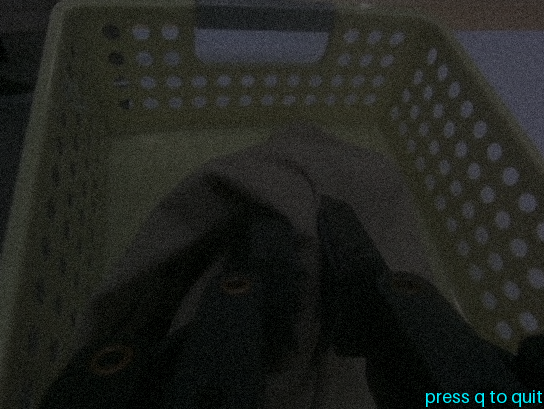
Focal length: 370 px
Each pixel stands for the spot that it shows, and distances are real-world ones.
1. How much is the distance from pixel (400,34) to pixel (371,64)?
roughly 0.023 m
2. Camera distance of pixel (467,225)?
roughly 0.201 m
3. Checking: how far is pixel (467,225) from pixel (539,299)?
roughly 0.049 m
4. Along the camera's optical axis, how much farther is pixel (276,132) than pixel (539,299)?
roughly 0.079 m
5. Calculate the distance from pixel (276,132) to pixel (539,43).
roughly 0.337 m
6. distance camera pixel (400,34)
roughly 0.224 m
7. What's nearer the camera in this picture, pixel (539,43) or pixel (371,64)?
pixel (371,64)
